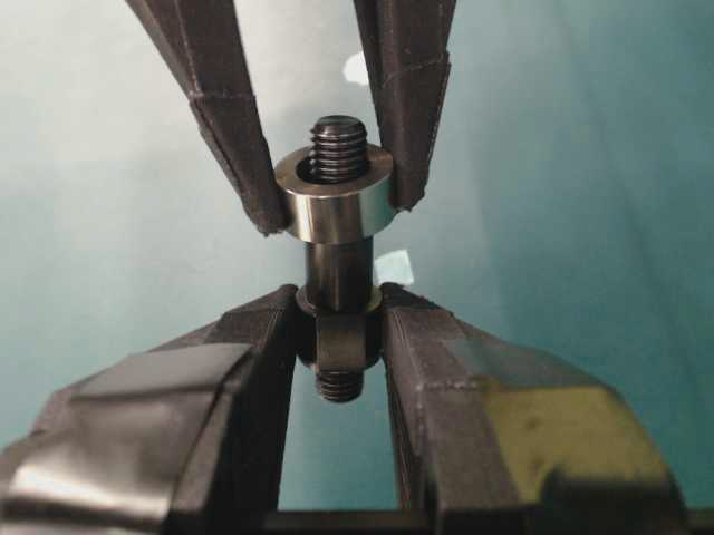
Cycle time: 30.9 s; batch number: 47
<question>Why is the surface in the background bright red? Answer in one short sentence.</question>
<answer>The background surface isn't red; it's a pale blue-green.</answer>
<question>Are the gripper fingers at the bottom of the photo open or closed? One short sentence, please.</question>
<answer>They are closed on the lower part of the metal piece.</answer>
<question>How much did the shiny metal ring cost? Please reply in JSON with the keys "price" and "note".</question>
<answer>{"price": null, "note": "The photo can't show what the ring cost."}</answer>
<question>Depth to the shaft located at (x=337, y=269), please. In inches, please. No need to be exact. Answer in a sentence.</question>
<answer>The depth is 6 inches.</answer>
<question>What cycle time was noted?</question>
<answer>30.9 s</answer>
